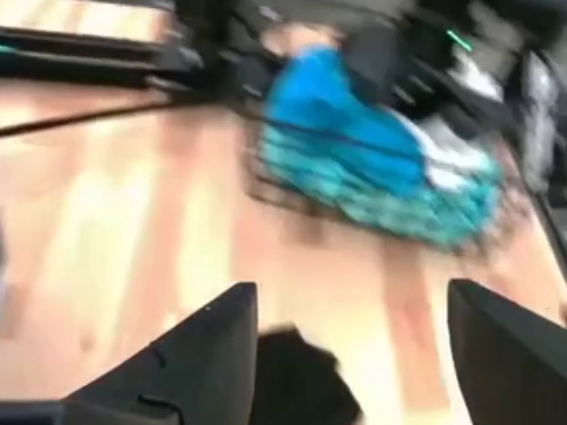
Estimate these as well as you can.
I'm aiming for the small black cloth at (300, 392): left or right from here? Left
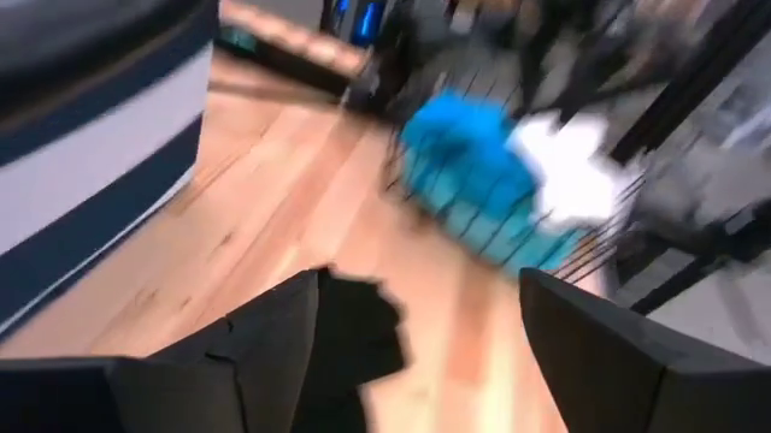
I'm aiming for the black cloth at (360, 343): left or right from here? Left
